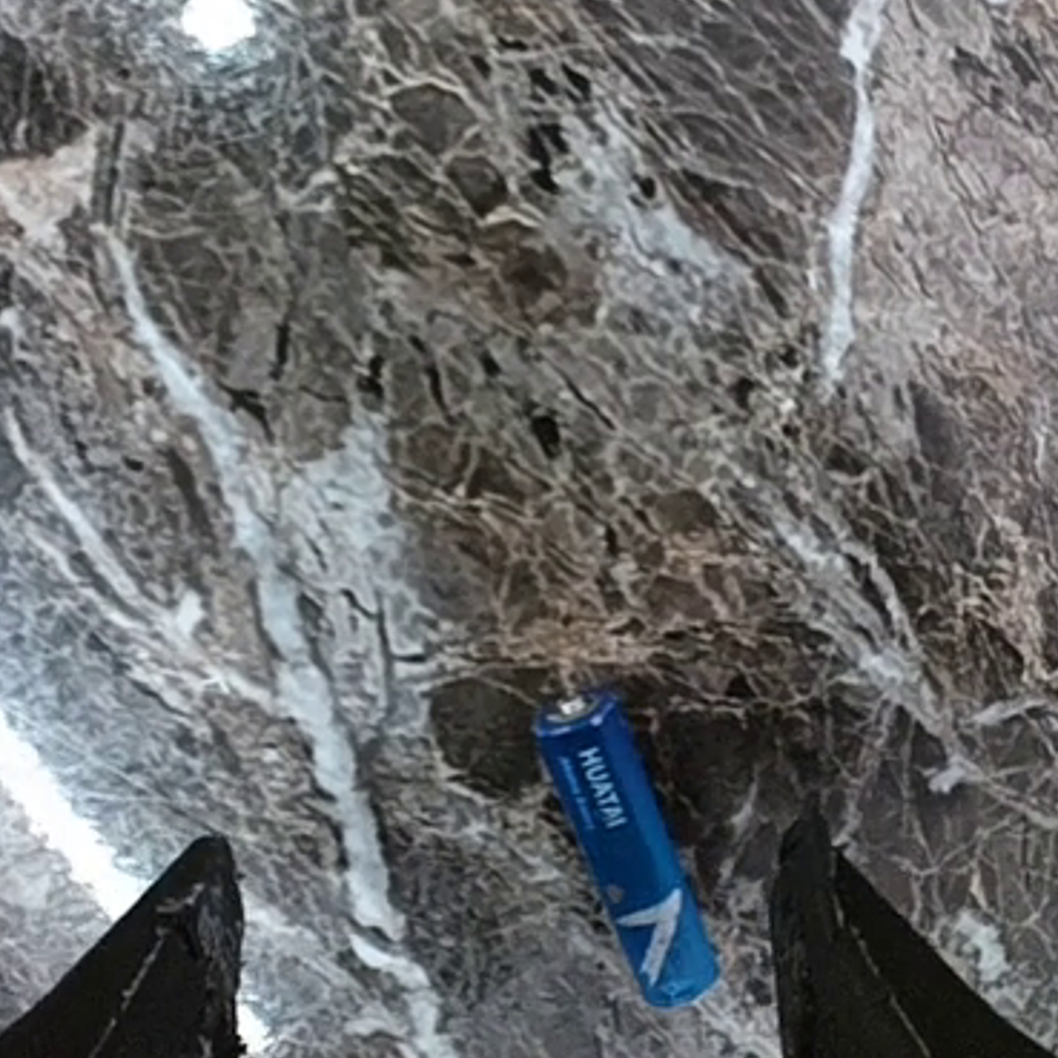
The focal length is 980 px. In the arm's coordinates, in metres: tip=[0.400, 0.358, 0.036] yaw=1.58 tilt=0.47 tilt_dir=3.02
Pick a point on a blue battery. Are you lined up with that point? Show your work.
Blue battery: at (583, 738)
Where the gripper would land: (498, 819)
Error right in the image ≈ 0.009 m
Error up in the image ≈ 0.014 m
Image right, in the arm's axes = (cos(yaw), sin(yaw)) = (cos(1.58), sin(1.58)) = (-0.009, 1.000)
Image up, in the arm's axes = (-sin(yaw), cos(yaw)) = (-1.000, -0.009)
Move = error right × image right + error up × image up = 0.009 × (-0.009, 1.000) + 0.014 × (-1.000, -0.009) = (-0.014, 0.009) m
New position = tip + move = (0.400, 0.358) + (-0.014, 0.009) = (0.386, 0.367) m
Distance to move = √((-0.014)² + 0.009²) = 0.017 m
Lined up (within 0.02 m)? 0.017 < 0.02, so yes
